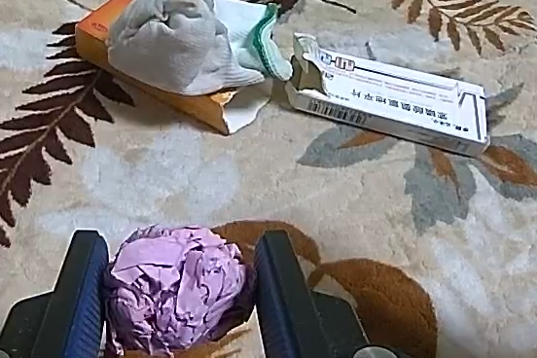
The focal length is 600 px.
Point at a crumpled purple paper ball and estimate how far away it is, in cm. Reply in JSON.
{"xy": [177, 303], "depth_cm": 10.3}
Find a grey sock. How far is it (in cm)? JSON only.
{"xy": [177, 38], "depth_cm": 25.5}
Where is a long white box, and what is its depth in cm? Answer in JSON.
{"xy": [391, 96], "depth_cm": 32.0}
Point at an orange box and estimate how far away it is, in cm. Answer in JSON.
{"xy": [196, 106], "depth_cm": 29.9}
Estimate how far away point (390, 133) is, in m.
0.314
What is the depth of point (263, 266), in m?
0.111
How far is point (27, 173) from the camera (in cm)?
25.9
